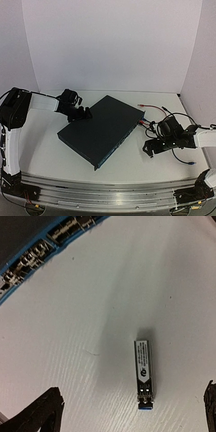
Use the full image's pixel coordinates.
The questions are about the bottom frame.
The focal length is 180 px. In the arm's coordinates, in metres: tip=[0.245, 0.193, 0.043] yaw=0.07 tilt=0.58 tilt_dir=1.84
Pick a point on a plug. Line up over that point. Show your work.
Plug: at (144, 373)
Where the gripper would land: (140, 377)
Error right in the picture ≈ 0.003 m
Error up in the picture ≈ 0.004 m
Picture right, in the arm's axes = (cos(yaw), sin(yaw)) = (cos(0.07), sin(0.07)) = (0.998, 0.070)
Picture up, in the arm's axes = (-sin(yaw), cos(yaw)) = (-0.070, 0.998)
Move = error right × picture right + error up × picture up = 0.003 × (0.998, 0.070) + 0.004 × (-0.070, 0.998) = (0.003, 0.004) m
New position = tip + move = (0.245, 0.193) + (0.003, 0.004) = (0.248, 0.197) m
Length of the move = √(0.003² + 0.004²) = 0.005 m
Lined up before the move (within 0.02 m)? 0.005 < 0.02, so yes
